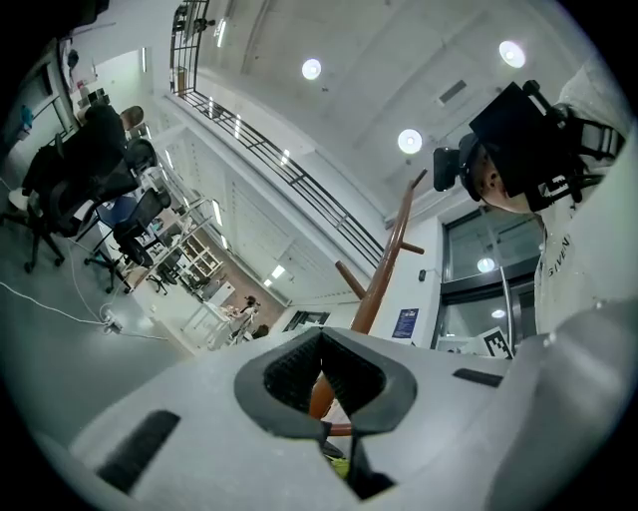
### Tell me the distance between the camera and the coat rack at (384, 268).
0.27 m.

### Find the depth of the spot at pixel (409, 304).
2.02 m.

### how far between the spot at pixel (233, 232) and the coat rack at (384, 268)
5.64 m.

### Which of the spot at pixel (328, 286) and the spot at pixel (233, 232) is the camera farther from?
The spot at pixel (233, 232).

